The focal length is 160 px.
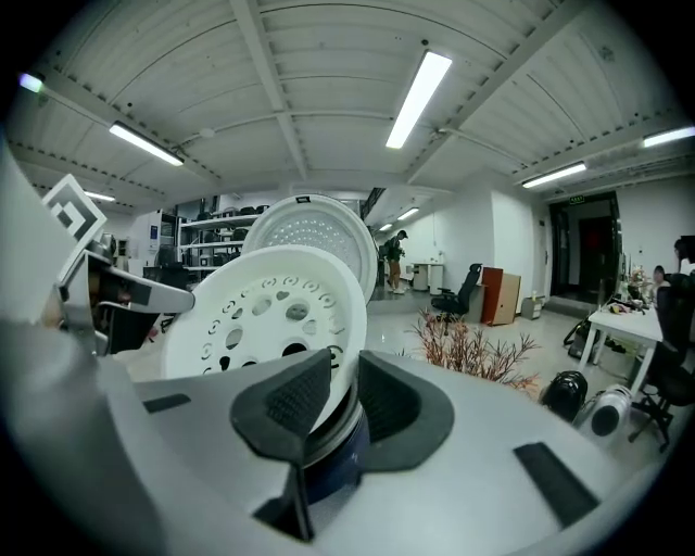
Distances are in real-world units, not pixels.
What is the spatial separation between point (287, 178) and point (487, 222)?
12.391 ft

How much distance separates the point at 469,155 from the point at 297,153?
108.07 inches

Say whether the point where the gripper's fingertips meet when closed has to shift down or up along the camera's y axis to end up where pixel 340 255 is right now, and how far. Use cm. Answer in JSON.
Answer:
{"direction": "up", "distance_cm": 8.2}

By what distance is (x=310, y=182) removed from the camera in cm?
286.5

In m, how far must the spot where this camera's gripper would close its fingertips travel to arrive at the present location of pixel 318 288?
0.085

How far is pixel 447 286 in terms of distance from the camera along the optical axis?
3.445m

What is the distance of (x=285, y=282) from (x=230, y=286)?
7.7 centimetres

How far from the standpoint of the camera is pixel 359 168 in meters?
2.802

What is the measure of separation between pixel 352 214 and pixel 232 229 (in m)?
3.718

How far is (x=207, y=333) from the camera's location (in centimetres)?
15.4

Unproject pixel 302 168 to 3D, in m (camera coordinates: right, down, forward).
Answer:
(-0.755, -1.784, 2.510)

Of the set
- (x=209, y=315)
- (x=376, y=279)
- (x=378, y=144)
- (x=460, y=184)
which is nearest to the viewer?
(x=209, y=315)

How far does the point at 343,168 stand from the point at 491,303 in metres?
3.578

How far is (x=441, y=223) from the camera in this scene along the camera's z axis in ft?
11.854

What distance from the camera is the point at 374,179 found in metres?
2.910

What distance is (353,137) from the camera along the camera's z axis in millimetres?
1936

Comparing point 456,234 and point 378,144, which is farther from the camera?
point 456,234

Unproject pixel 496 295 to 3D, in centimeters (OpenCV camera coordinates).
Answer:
(245.8, 39.0, 210.4)

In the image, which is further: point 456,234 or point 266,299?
point 456,234

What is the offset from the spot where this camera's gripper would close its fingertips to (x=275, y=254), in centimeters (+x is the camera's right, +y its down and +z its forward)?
(-8.2, -7.5, 8.9)

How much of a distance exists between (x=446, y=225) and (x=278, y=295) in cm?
421.7

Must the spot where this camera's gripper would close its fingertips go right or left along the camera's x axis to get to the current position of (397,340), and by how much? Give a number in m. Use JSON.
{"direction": "right", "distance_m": 0.728}

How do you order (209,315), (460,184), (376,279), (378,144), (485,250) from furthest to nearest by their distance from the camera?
1. (460,184)
2. (485,250)
3. (378,144)
4. (376,279)
5. (209,315)

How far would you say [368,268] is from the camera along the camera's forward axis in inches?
10.65

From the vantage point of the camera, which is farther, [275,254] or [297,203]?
[297,203]

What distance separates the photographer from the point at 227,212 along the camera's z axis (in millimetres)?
2512

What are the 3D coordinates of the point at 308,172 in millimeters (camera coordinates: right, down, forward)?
(-714, -1920, 2823)
